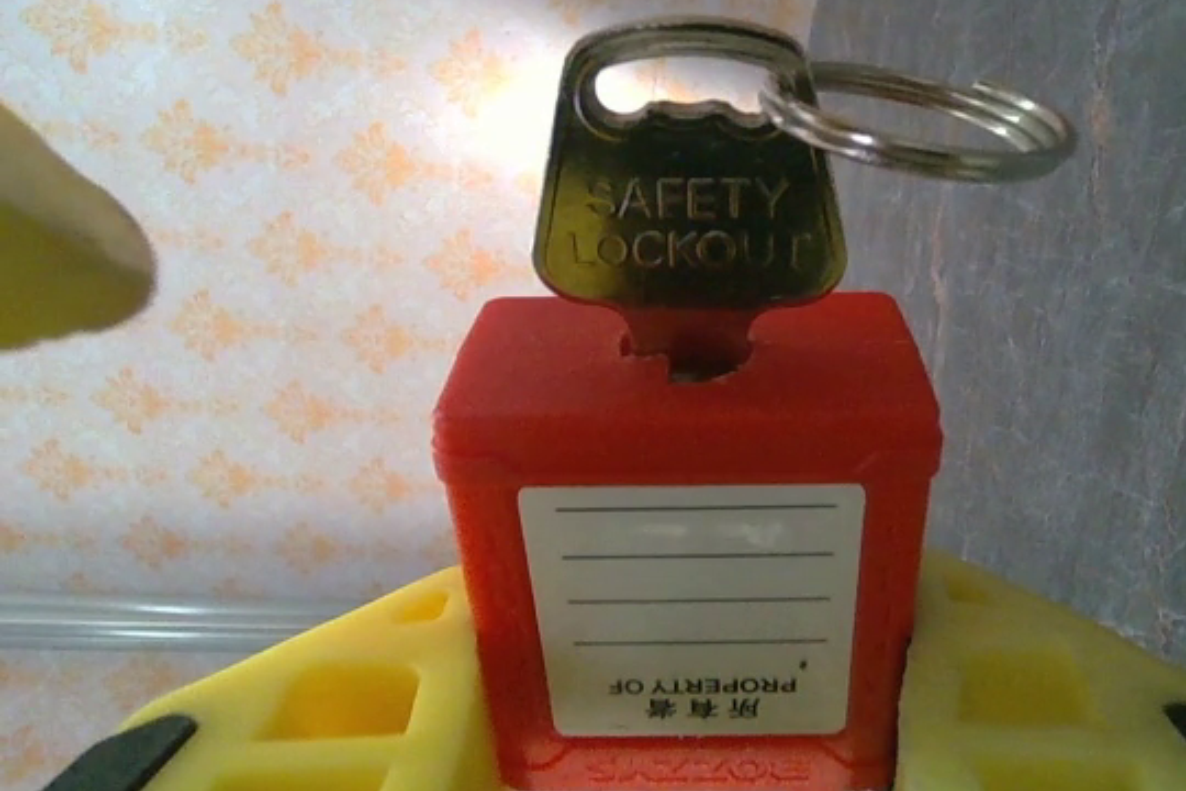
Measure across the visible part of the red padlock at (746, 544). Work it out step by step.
True size ≈ 3.6 cm
Endpoints: (460, 544), (921, 544)
Apparent size = 921 - 460 = 461 px
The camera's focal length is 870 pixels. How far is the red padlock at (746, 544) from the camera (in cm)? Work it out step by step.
Depth = focal length × true size / apparent size = 870 × 3.6 / 461 = 6.8 cm
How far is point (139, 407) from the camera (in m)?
0.665
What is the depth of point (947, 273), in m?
0.353
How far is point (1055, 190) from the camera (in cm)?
28.3
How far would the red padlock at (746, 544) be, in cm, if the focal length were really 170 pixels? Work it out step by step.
Depth = focal length × true size / apparent size = 170 × 3.6 / 461 = 1.3 cm
